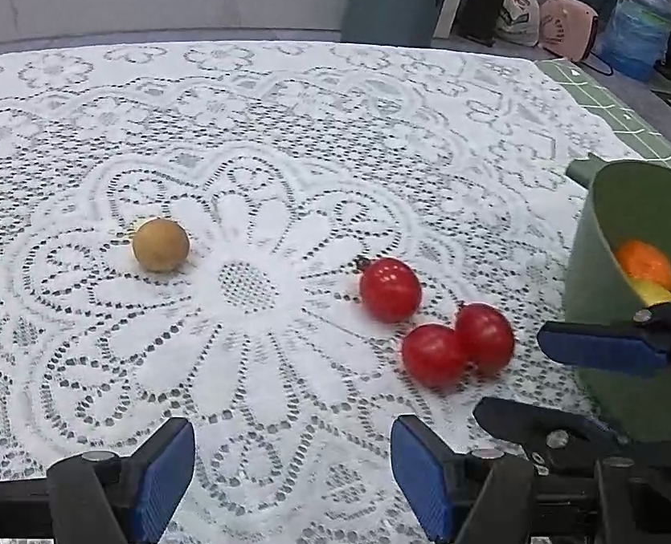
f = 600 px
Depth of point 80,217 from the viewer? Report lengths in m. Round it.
roughly 0.30m
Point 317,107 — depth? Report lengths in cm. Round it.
roughly 45cm
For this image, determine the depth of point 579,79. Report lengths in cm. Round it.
roughly 67cm
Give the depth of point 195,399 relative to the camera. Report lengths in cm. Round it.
roughly 24cm
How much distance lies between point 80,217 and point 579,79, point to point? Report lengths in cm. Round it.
roughly 61cm
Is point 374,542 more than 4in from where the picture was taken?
yes
